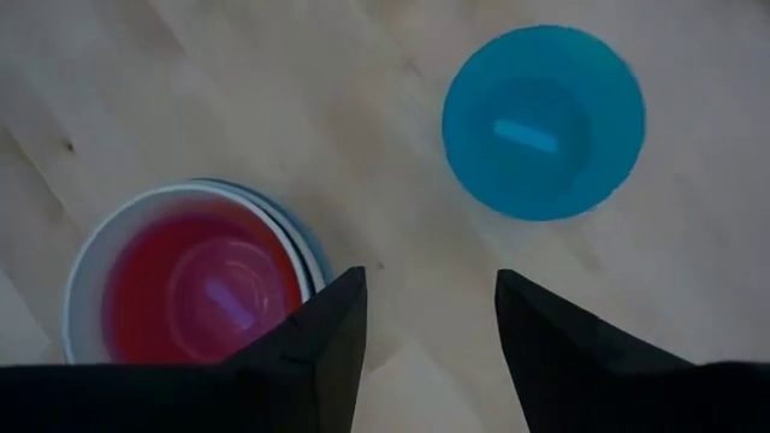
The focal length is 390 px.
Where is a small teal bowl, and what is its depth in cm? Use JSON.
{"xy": [544, 119], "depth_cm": 28.1}
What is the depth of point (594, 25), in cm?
28.0
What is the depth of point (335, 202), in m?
0.30
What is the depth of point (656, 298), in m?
0.27
